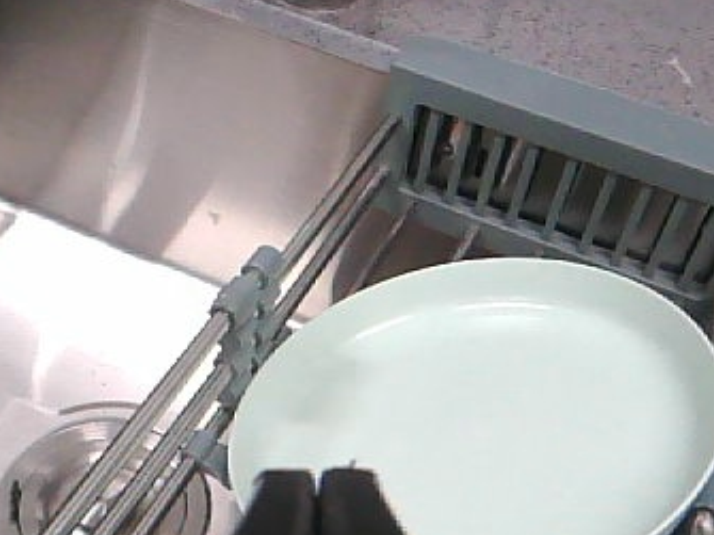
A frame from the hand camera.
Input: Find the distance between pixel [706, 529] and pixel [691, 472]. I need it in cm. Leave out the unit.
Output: 1.8
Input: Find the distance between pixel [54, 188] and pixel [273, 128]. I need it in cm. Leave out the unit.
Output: 17.8
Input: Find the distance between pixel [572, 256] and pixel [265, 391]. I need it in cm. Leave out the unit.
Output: 18.7
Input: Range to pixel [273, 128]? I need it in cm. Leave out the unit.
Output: 57.2
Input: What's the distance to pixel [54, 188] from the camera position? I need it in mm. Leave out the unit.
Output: 669
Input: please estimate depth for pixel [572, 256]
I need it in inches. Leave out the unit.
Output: 20.7
